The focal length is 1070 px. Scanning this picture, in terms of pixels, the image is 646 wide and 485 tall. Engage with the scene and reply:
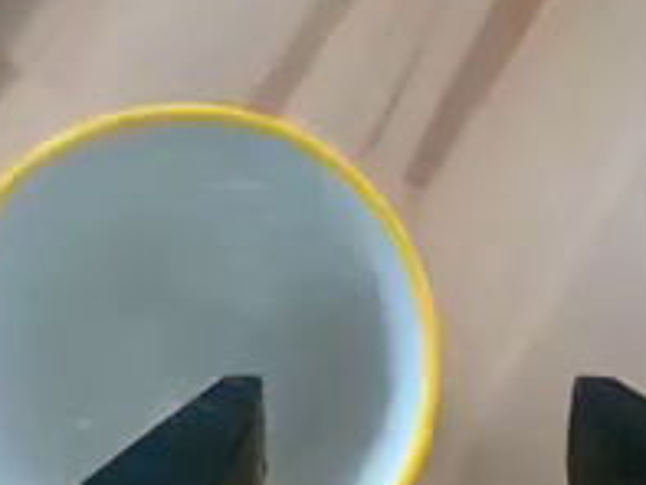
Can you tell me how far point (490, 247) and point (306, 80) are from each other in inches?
2.59

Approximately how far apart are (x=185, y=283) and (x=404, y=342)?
0.036 m

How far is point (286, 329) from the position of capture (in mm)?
170

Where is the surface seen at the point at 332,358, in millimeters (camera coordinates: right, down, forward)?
(2, 18, 169)

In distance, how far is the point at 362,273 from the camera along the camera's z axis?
0.171 meters

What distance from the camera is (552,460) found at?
269 millimetres

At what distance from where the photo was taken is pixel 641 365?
0.893 feet

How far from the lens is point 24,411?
16.9 centimetres

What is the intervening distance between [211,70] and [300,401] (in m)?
0.139

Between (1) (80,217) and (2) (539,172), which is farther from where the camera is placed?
(2) (539,172)

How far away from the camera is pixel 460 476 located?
10.59 inches

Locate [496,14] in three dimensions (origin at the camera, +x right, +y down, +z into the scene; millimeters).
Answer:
(47, -61, 286)

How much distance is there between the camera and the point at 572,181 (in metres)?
0.279

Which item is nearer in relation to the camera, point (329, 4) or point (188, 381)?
point (188, 381)

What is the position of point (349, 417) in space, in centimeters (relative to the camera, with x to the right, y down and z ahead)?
(0.4, 2.8, 16.7)

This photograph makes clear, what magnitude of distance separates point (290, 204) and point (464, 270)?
11.3 centimetres

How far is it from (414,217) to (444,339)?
0.107ft

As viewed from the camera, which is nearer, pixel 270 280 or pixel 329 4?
pixel 270 280

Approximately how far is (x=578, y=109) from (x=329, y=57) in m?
0.068

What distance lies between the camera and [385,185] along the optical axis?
28.0 centimetres

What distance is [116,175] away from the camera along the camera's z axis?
174mm
